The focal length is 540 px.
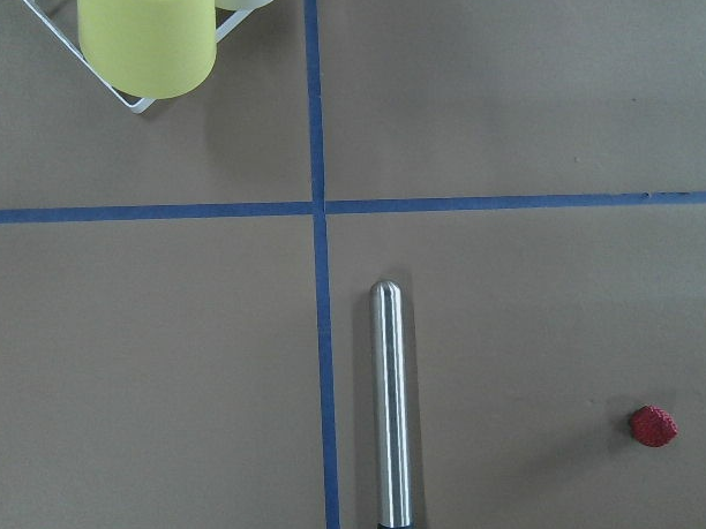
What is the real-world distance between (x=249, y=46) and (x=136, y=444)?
300 millimetres

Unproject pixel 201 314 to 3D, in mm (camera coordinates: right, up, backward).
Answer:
(-110, -36, -388)

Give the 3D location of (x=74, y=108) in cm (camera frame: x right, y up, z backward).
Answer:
(-19.9, 11.2, -38.4)

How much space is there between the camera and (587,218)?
16.72 inches

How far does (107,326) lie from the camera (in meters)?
0.38

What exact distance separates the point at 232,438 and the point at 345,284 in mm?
138

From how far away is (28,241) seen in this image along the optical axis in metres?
0.38

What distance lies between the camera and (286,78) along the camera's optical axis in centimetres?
40.3

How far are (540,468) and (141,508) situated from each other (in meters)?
0.30

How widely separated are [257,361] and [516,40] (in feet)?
1.05

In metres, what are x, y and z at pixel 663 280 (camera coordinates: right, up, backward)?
(0.249, -0.013, -0.429)

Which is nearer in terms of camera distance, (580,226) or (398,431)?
(398,431)

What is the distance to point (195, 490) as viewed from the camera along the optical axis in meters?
0.38

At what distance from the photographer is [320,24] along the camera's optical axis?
407 mm

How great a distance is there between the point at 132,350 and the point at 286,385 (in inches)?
4.42

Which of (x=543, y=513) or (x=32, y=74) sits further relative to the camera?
(x=543, y=513)

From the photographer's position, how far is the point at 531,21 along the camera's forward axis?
0.43 m

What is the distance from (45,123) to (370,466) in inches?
13.43

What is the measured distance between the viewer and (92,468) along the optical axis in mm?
374

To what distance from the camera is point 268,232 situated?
1.299 feet

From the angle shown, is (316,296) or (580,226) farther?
(580,226)
